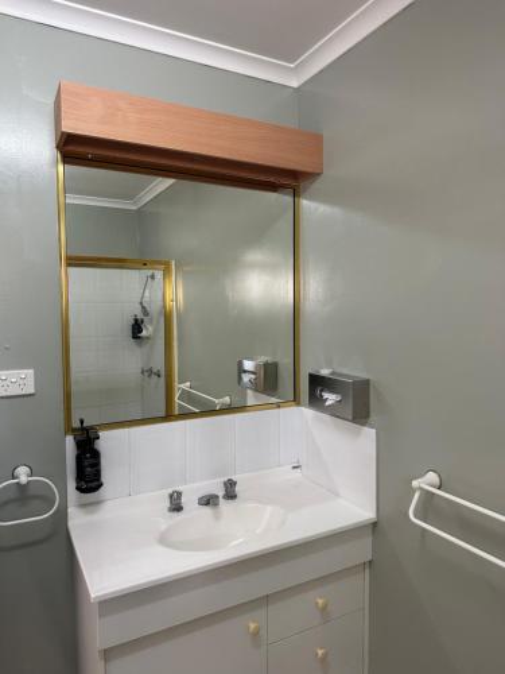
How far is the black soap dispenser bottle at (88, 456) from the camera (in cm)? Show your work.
Edges: (82, 418), (85, 494)
Physical span ≈ 25.6 cm
Span in pixels = sqrt((85 - 82)^2 + (494 - 418)^2) = 76 px
Focal length ≈ 470 px
Depth = focal length * physical span / span in pixels = 470 * 25.6 / 76 = 158.3 cm
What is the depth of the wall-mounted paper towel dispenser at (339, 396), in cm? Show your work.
Edges: (308, 396), (370, 396)
Physical span ≈ 22.8 cm
Span in pixels = 370 - 308 = 62 px
Depth = focal length * physical span / span in pixels = 470 * 22.8 / 62 = 172.8 cm
